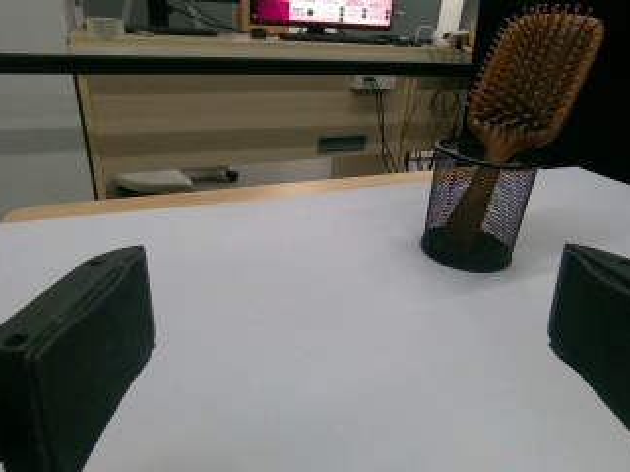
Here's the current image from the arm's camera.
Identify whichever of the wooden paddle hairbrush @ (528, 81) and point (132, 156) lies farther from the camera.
Point (132, 156)
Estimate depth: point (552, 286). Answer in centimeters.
36.2 cm
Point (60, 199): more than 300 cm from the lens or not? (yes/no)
No
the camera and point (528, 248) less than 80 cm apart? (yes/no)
Yes
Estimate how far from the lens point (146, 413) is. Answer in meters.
0.219 m
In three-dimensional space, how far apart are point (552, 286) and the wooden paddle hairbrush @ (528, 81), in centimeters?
17.6 cm
